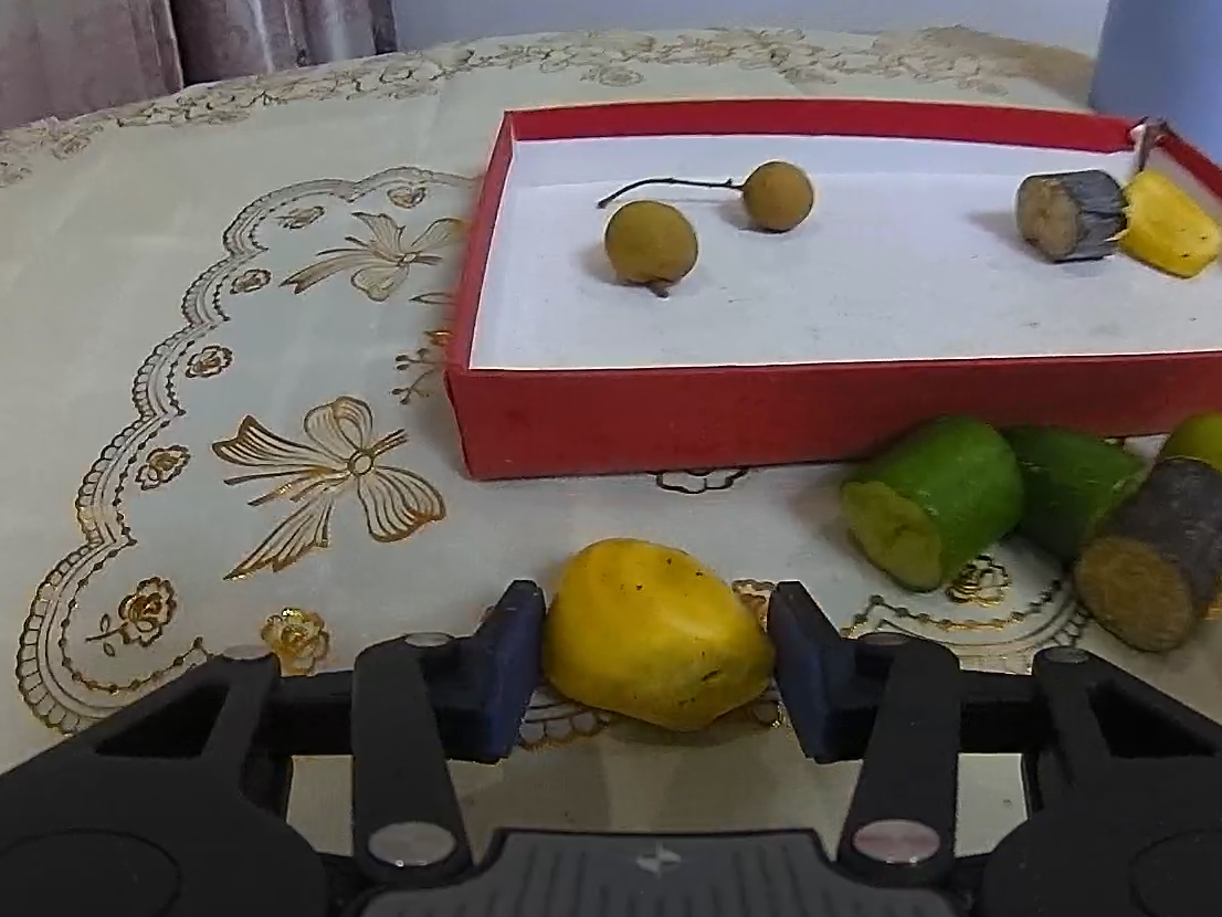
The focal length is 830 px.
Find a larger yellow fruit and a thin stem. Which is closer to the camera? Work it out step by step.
Larger yellow fruit: pixel (648, 636), depth ≈ 13.7 cm
Thin stem: pixel (648, 178), depth ≈ 34.6 cm
Depths: 13.7 < 34.6
Answer: larger yellow fruit
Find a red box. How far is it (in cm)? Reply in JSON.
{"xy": [537, 418], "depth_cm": 19.6}
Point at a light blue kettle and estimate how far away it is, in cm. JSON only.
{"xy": [1212, 43], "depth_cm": 38.1}
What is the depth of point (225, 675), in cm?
8.6
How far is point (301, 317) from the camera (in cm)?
27.2
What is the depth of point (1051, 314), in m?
0.272
